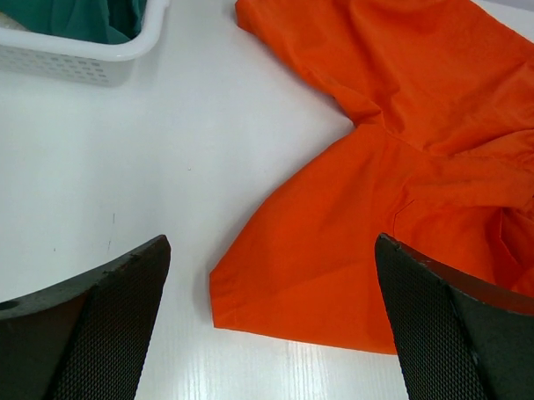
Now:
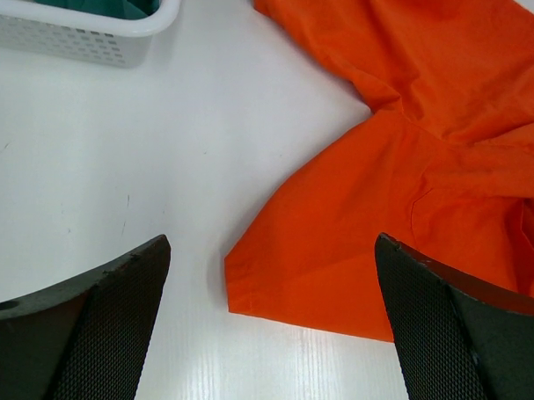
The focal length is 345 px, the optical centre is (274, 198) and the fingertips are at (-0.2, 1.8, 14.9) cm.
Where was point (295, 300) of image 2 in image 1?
[281, 313]
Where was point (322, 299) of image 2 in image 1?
[307, 312]
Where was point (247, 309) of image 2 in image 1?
[233, 324]
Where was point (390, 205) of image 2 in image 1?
[373, 217]
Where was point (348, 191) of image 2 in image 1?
[332, 204]
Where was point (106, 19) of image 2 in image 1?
[90, 45]
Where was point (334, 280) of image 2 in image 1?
[319, 292]
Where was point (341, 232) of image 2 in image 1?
[326, 245]
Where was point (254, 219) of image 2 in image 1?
[239, 234]
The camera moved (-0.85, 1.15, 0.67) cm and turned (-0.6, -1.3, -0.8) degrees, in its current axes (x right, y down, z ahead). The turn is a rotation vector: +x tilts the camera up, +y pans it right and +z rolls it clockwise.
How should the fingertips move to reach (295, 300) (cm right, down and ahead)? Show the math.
Same point in image 1: (281, 313)
Lens distortion: small
Without the rotation = (281, 313) rotated by (0.6, 1.3, 0.8) degrees = (287, 309)
Disparity in y = 309 - 300 = 9 px, too small to triangulate
Estimated depth ≈ 32.3 cm
Right of the camera = (x - centre x) * depth / focal length = (295 - 274) * 32.3 / 345 = 2.0 cm
Down from the camera = (y - centre y) * depth / focal length = (300 - 198) * 32.3 / 345 = 9.5 cm
From the fingertips = (right, down, depth) - fingertips = (2.0, 9.5, 32.3) - (-0.2, 1.8, 14.9) = (2.2, 7.7, 17.4) cm
Between the fingers? no
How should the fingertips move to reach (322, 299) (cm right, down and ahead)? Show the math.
Same point in image 1: (307, 312)
Lens distortion: small
Without the rotation = (307, 312) rotated by (0.6, 1.3, 0.8) degrees = (313, 309)
Disparity in y = 309 - 299 = 10 px
Pixels from centre = 309 - 198 = 111 px
Depth = (focal length * move down - pixels from centre * move ahead) / disparity = (345 * 1.15 - 111 * 0.67) / 10 = (396.75 - 74.37) / 10 = 322.38 / 10 = 32.2 cm
Right of the camera = (x - centre x) * depth / focal length = (322 - 274) * 32.2 / 345 = 4.5 cm
Down from the camera = (y - centre y) * depth / focal length = (299 - 198) * 32.2 / 345 = 9.4 cm
From the fingertips = (right, down, depth) - fingertips = (4.5, 9.4, 32.2) - (-0.2, 1.8, 14.9) = (4.7, 7.6, 17.3) cm
Between the fingers? no
